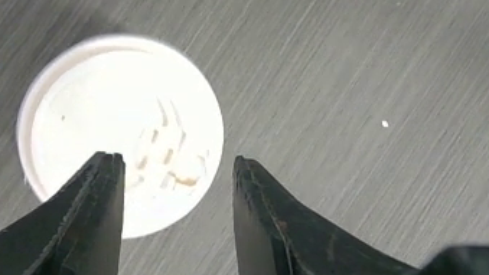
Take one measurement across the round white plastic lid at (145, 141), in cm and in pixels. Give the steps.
Real span ~ 8.7 cm
Opposite edges: (30, 87), (214, 174)
Apparent span = sqrt((214 - 30)**2 + (174 - 87)**2) = 204 px
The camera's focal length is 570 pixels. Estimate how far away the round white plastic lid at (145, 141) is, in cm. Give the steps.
Depth = focal length * real span / apparent span = 570 * 8.7 / 204 = 24.3 cm
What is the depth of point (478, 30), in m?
0.393
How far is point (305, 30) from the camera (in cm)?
37.1
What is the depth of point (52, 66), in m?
0.238
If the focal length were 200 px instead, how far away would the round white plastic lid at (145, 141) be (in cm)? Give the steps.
Depth = focal length * real span / apparent span = 200 * 8.7 / 204 = 8.5 cm
